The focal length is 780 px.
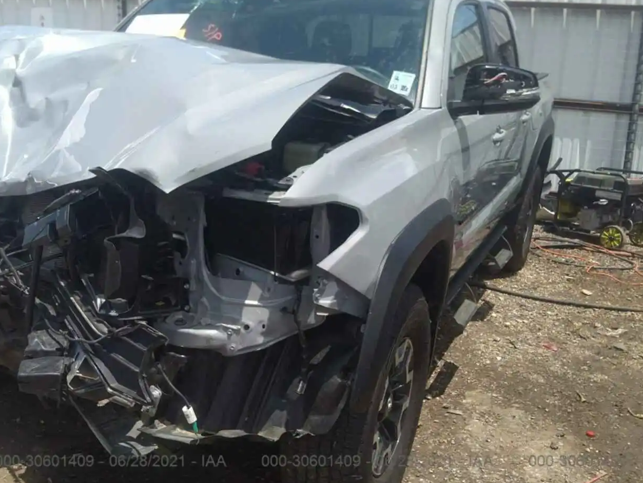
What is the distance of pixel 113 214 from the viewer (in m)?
2.56

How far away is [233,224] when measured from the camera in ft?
8.39

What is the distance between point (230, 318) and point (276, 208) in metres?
0.38

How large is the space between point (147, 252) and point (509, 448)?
222 centimetres

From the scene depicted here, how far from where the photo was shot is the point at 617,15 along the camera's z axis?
8.66 meters

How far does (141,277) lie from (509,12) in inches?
170

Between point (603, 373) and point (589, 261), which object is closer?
point (603, 373)

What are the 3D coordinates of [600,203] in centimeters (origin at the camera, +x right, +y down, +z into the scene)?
(264, -35, 775)

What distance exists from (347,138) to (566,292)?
3.82m

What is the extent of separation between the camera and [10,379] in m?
3.83

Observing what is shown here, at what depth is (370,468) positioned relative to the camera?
2808mm

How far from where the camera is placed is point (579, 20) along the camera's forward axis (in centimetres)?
877

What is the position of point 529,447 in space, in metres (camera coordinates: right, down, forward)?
(1.00, 1.00, 3.86)

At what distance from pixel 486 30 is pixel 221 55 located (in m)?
2.26

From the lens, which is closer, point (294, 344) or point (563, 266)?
point (294, 344)

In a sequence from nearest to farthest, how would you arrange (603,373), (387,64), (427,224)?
(427,224) → (387,64) → (603,373)

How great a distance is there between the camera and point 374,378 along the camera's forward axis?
2573mm

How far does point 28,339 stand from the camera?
98.4 inches

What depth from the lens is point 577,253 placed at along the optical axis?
291 inches

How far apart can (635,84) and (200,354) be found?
7.44m

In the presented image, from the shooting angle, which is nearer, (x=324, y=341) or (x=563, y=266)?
(x=324, y=341)

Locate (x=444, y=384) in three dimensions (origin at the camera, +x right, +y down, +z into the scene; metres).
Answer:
(0.68, 0.80, 4.42)

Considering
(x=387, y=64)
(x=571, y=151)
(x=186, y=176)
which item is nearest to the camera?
(x=186, y=176)
